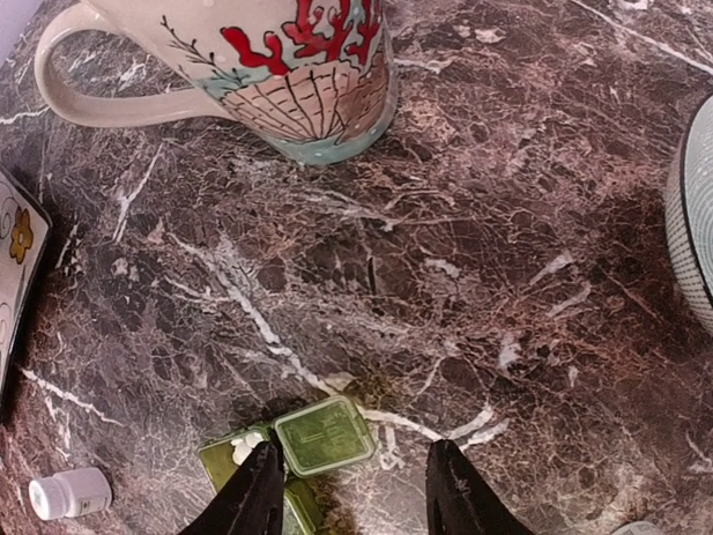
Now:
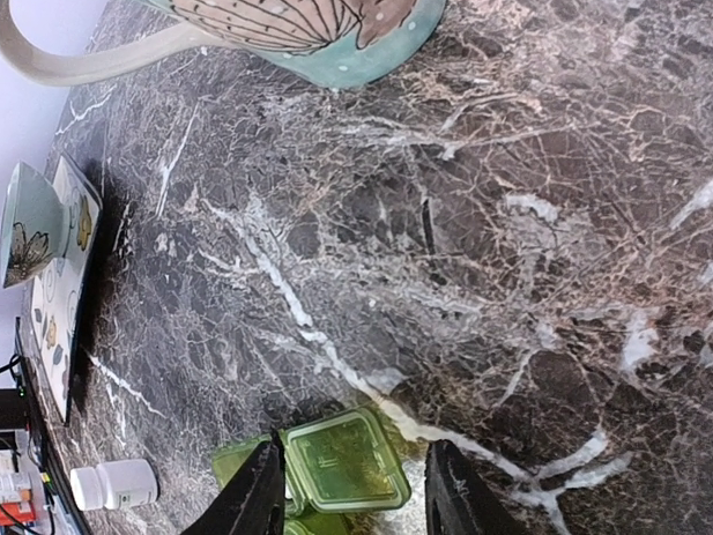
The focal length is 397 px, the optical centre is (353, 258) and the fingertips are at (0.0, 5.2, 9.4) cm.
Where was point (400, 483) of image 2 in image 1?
[370, 442]
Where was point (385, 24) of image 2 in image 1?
[358, 131]
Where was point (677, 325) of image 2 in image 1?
[533, 341]
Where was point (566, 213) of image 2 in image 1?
[465, 273]
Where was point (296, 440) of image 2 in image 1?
[281, 426]
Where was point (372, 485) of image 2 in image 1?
[347, 448]
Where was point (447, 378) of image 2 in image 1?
[385, 377]
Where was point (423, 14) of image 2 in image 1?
[382, 123]
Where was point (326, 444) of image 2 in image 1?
[309, 424]
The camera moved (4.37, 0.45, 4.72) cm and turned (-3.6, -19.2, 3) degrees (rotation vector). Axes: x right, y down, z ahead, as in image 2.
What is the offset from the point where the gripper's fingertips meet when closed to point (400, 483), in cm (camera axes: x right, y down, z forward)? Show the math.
Match in image 1: (370, 442)
Lens distortion: noticeable, but triangulation still works here
Without the rotation = (370, 442) rotated by (3.6, 19.2, -3) degrees = (518, 420)
Disparity in x = 518 - 400 = 118 px
Pixels from centre = 518 - 353 = 165 px
Depth = (focal length * move right - pixels from centre * move ahead) / disparity = (397 * 4.37 - 165 * 4.72) / 118 = (1734.89 - 778.8) / 118 = 956.09 / 118 = 8.1 cm
Right of the camera: about 1.1 cm
Down from the camera: about 5.2 cm
From the fingertips = (right, down, depth) - fingertips = (1.1, 5.2, 8.1) - (0.0, 5.2, 9.4) = (1.1, 0.0, -1.3) cm
Would the fingertips close on that exact spot? yes
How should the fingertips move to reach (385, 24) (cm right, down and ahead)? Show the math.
Match in image 1: (358, 131)
Lens distortion: noticeable, but triangulation still works here
Without the rotation = (358, 131) rotated by (3.6, 19.2, -3) degrees = (490, 90)
Disparity in x = 490 - 385 = 105 px
Pixels from centre = 490 - 353 = 137 px
Depth = (focal length * move right - pixels from centre * move ahead) / disparity = (397 * 4.37 - 137 * 4.72) / 105 = (1734.89 - 646.64) / 105 = 1088.25 / 105 = 10.4 cm
Right of the camera: about 1.0 cm
Down from the camera: about -7.0 cm
From the fingertips = (right, down, depth) - fingertips = (1.0, -7.0, 10.4) - (0.0, 5.2, 9.4) = (1.0, -12.2, 1.0) cm
Would the fingertips close on that exact spot? no
